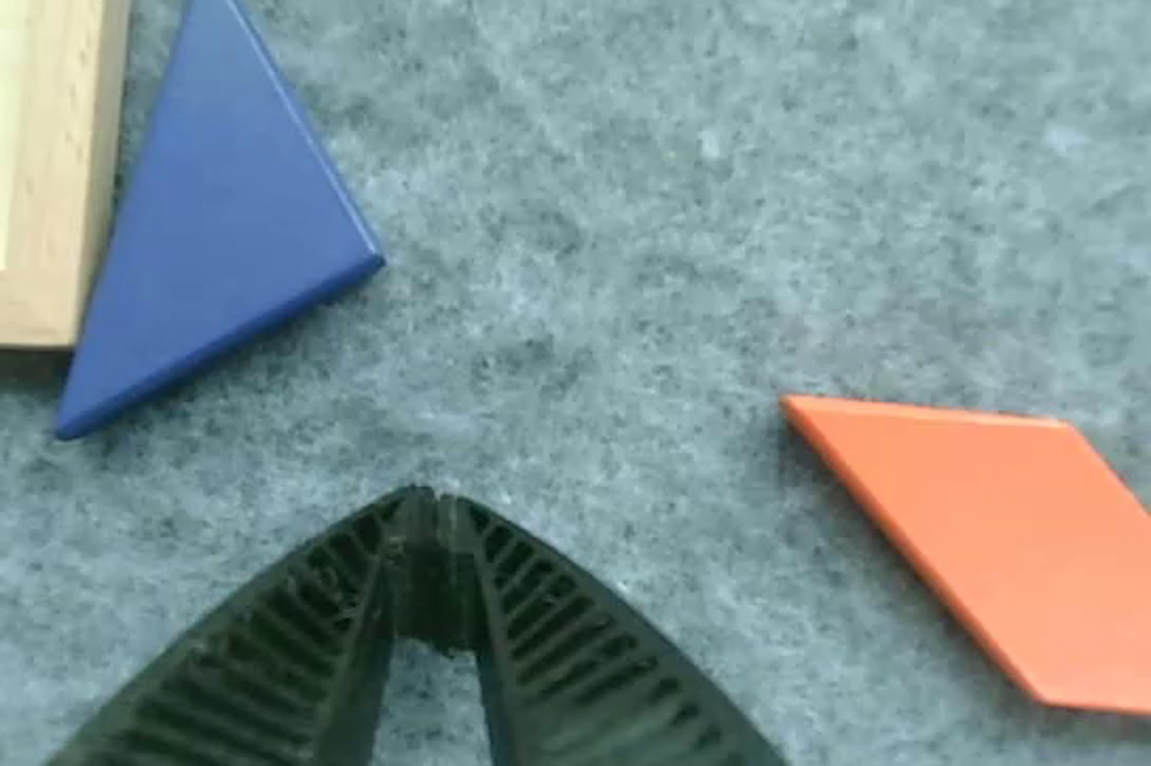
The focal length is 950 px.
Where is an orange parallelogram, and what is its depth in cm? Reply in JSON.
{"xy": [1008, 513], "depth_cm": 12.1}
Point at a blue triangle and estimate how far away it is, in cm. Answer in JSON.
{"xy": [242, 229], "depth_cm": 12.3}
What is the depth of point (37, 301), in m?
0.12
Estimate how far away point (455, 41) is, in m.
0.14
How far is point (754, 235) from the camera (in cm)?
13.4
